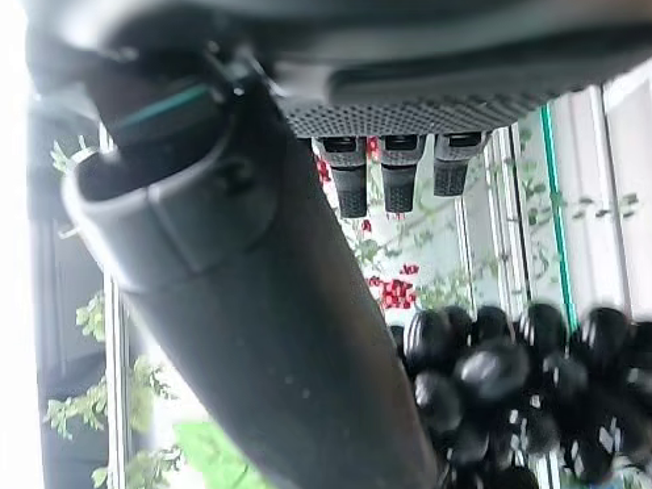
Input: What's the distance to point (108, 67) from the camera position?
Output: 5.4cm
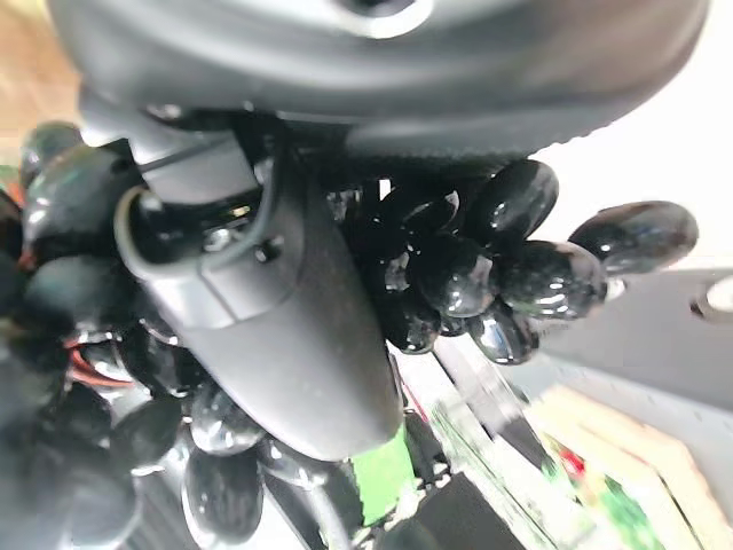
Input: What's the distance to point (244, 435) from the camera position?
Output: 9.3cm
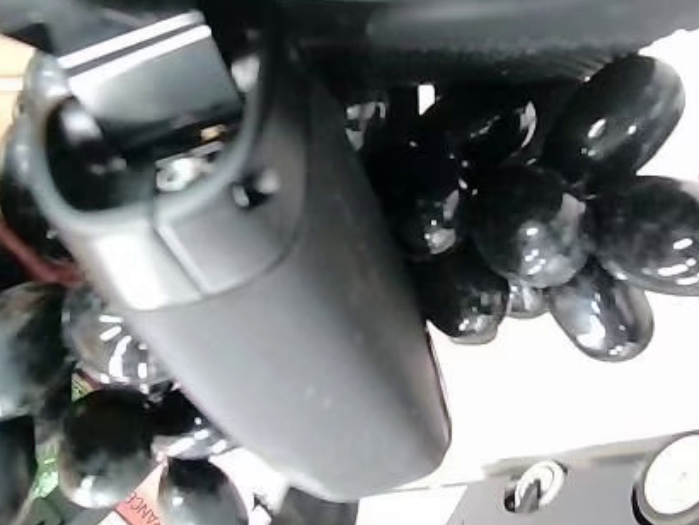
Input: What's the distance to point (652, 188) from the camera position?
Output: 8.5cm
